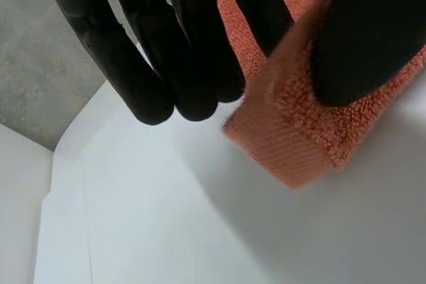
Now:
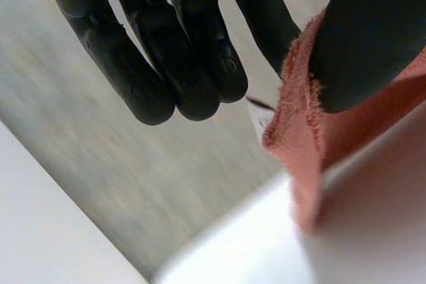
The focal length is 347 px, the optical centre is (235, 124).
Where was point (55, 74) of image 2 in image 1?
out of view
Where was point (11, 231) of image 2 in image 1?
out of view
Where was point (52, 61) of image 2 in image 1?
out of view
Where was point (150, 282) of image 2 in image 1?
[53, 149]
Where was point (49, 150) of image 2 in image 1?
out of view
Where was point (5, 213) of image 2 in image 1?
out of view
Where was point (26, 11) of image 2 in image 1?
out of view
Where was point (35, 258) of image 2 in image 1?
out of view
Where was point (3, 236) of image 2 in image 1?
out of view
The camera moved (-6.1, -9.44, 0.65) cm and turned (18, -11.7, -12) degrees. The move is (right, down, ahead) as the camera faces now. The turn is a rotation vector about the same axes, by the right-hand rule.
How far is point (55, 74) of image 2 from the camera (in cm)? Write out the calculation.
Same point in image 1: out of view, so can't triangulate
Estimated depth ≈ 51.1 cm
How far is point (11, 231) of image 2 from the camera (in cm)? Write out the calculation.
Same point in image 1: out of view, so can't triangulate
Estimated depth ≈ 37.8 cm
